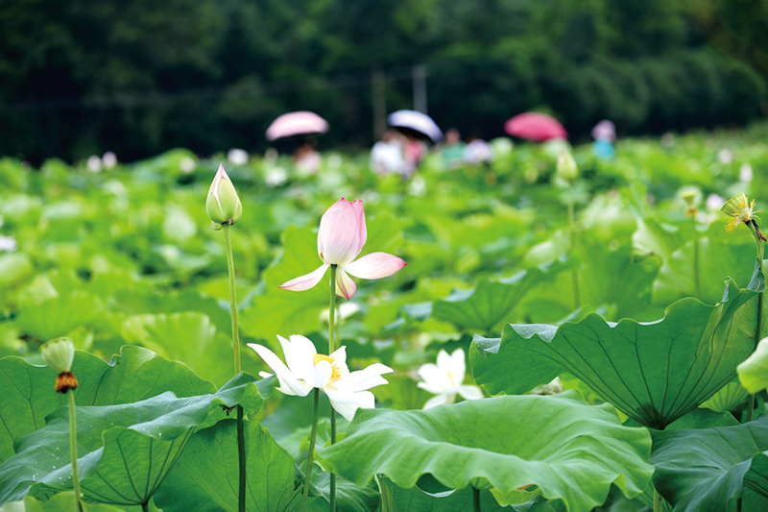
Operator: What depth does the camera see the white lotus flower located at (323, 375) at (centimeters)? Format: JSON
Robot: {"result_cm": 163.9}
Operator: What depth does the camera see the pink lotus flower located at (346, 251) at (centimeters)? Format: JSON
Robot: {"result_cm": 170.4}
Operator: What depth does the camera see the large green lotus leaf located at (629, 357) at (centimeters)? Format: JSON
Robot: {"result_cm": 168.7}
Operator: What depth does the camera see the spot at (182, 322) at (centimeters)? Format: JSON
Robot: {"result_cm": 246.1}
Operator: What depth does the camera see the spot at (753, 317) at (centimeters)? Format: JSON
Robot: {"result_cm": 166.7}
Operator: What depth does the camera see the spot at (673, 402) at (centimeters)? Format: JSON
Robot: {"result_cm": 171.4}
